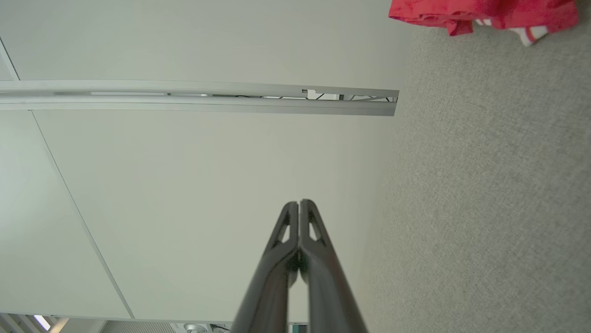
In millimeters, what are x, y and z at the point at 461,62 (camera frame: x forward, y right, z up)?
(224, 143, 90)

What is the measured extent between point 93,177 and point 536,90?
0.98 meters

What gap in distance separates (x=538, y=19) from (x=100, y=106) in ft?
2.77

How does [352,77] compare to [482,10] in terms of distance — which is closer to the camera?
[482,10]

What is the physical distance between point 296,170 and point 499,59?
2.021 ft

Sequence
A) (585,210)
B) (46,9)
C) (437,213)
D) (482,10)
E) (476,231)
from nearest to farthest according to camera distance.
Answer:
(585,210) < (482,10) < (476,231) < (437,213) < (46,9)

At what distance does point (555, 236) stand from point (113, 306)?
4.549 feet

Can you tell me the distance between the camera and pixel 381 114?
702 millimetres

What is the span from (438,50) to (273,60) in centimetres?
45.5

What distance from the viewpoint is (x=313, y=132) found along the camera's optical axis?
2.376ft

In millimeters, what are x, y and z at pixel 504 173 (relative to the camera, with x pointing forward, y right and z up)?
(165, 137, -4)

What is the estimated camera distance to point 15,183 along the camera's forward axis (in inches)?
30.19

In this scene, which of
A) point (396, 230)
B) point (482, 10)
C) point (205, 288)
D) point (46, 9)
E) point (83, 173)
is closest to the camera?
point (482, 10)

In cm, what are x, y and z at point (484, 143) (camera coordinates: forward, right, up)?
(18.6, 13.8, 1.7)

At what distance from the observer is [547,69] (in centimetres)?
14.2

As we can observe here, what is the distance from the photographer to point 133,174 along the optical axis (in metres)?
0.77

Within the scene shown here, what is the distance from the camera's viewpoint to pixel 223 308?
3.375ft

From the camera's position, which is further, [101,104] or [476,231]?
[101,104]

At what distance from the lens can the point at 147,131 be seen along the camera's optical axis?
2.339ft

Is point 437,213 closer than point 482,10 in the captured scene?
No

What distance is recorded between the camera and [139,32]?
0.62m

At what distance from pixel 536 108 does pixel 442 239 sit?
0.420 ft

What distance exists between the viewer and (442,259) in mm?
223
